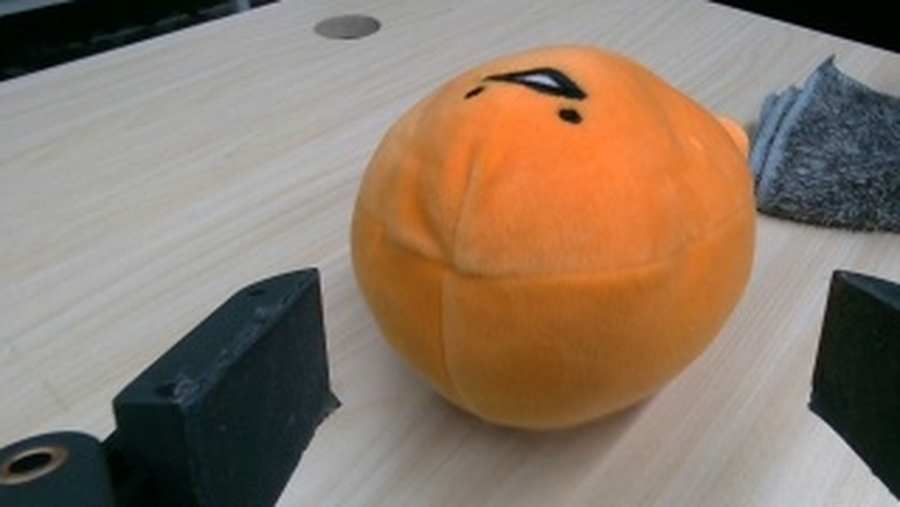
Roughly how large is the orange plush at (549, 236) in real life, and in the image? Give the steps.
Actual span: about 10.8 cm
Edge pixels: (450, 400), (651, 71)
Span in pixels = sqrt((651 - 450)^2 + (400 - 71)^2) = 386 px
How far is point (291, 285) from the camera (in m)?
0.089
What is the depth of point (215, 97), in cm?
37.5
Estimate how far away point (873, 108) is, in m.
0.314
